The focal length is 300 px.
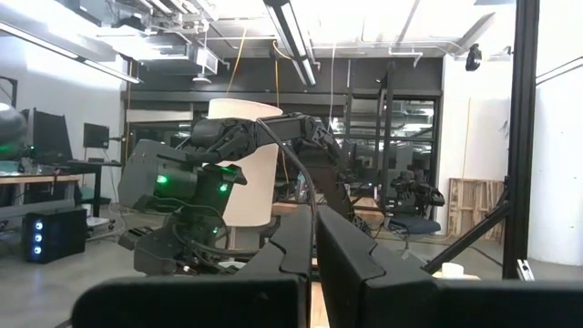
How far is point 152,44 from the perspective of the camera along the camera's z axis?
15.164ft

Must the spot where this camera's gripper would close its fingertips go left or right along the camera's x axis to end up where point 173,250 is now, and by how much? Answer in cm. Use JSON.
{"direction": "left", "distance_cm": 14.6}

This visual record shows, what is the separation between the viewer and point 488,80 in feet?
14.994

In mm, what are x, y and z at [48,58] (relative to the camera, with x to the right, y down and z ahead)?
(-3414, -1509, 4073)

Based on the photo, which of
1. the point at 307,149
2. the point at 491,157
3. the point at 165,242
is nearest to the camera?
the point at 165,242

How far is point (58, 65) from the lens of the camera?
4184 mm

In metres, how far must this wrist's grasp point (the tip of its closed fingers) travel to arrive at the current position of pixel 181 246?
0.278

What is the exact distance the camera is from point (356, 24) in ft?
13.170

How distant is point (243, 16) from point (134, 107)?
2.699 meters

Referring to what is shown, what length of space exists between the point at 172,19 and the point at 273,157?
4081 mm

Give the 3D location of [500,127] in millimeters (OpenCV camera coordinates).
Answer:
(3209, -617, 4529)

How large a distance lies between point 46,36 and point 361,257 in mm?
5222

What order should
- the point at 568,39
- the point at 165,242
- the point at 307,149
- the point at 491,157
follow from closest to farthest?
the point at 165,242 < the point at 307,149 < the point at 568,39 < the point at 491,157

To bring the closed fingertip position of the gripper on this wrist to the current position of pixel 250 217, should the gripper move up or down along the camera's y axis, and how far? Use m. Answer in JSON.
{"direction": "down", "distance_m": 0.083}

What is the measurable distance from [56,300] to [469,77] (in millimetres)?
5807

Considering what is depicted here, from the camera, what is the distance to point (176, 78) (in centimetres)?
527.9

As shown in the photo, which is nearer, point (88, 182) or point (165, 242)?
point (165, 242)

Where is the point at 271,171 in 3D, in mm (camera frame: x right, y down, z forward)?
(-46, 10, 629)

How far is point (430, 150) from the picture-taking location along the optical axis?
4.959 metres

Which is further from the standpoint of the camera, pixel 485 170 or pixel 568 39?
pixel 485 170

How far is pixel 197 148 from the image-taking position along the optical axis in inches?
14.83

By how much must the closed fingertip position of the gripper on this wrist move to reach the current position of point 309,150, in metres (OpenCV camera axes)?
(0.021, -0.050, 0.465)

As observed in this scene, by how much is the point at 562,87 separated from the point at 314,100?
3.294 metres

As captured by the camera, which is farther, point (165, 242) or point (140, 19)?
point (140, 19)

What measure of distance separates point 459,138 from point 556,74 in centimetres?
144.3

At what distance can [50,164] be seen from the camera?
332.7cm

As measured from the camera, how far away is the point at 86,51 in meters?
4.308
